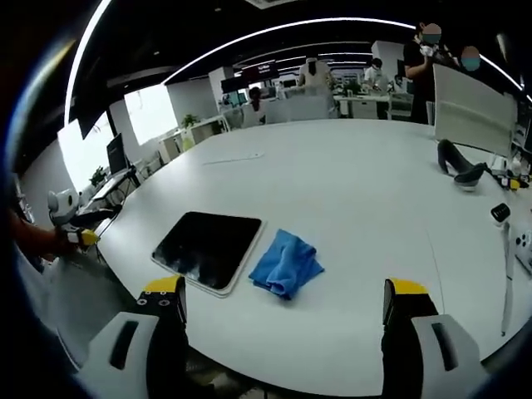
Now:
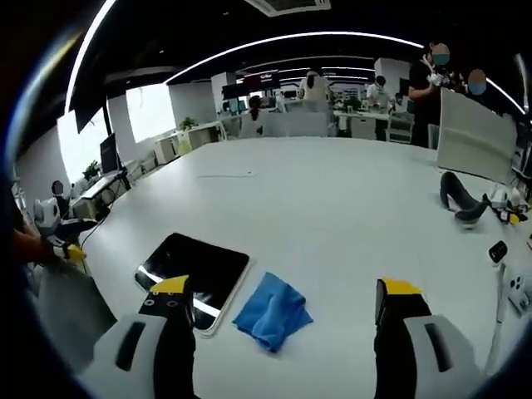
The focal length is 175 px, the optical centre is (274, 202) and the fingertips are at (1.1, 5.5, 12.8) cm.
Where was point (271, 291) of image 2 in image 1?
[283, 244]
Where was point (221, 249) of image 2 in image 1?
[234, 218]
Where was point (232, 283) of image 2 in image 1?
[246, 245]
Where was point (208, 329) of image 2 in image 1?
[225, 288]
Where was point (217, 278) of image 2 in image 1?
[231, 243]
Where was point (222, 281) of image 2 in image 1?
[236, 245]
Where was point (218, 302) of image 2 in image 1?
[233, 264]
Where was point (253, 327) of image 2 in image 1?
[268, 276]
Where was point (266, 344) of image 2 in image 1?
[281, 289]
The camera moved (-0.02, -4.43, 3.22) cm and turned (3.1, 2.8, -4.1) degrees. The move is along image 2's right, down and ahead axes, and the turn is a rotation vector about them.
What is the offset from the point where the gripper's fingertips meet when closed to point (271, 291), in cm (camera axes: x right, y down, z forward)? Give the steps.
Same point in image 1: (283, 244)
Lens distortion: too large to triangulate
Depth by eye ≈ 21.6 cm
Right of the camera ≈ -0.4 cm
Down from the camera ≈ 12.2 cm
Offset = (right, down, depth) - fingertips = (-0.4, 12.2, 21.6) - (1.1, 5.5, 12.8) = (-1.5, 6.7, 8.8) cm
Is that point where the fingertips would close? no
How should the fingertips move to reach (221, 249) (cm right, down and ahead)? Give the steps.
Same point in image 1: (234, 218)
Lens distortion: too large to triangulate
Depth by eye ≈ 31.4 cm
Right of the camera ≈ -10.0 cm
Down from the camera ≈ 9.0 cm
Offset = (right, down, depth) - fingertips = (-10.0, 9.0, 31.4) - (1.1, 5.5, 12.8) = (-11.1, 3.5, 18.6) cm
Is that point where the fingertips would close? no
